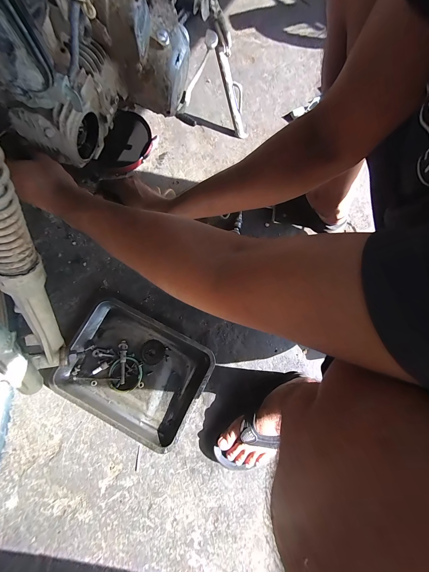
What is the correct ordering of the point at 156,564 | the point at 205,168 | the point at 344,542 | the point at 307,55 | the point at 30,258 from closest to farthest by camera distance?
the point at 344,542, the point at 30,258, the point at 156,564, the point at 205,168, the point at 307,55

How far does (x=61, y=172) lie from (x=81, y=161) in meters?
0.08

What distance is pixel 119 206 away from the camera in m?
0.28

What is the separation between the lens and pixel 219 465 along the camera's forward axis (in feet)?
1.71

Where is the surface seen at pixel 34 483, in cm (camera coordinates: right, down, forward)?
(-41.2, 45.3, 51.3)

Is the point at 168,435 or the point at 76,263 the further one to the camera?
the point at 76,263

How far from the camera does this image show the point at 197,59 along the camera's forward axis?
33.45 inches

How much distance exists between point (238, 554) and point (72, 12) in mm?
962

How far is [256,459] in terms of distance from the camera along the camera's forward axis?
1.589 ft

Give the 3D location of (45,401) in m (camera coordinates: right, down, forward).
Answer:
(-0.415, 0.283, 0.549)

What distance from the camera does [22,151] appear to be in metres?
0.33

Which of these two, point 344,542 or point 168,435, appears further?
point 168,435

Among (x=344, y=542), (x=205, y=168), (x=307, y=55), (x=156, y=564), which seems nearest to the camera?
(x=344, y=542)

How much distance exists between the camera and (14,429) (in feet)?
1.76

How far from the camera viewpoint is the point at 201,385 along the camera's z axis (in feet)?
1.72

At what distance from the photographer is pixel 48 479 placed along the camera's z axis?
0.51 metres

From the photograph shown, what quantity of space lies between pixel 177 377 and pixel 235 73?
1057mm

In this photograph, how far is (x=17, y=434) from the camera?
53.6 cm

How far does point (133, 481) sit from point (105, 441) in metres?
0.11

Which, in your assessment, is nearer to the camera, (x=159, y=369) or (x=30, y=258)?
(x=30, y=258)

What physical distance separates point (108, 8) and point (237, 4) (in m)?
1.00

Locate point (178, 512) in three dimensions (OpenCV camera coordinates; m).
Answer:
(-0.080, 0.504, 0.498)

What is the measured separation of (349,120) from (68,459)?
0.82 m
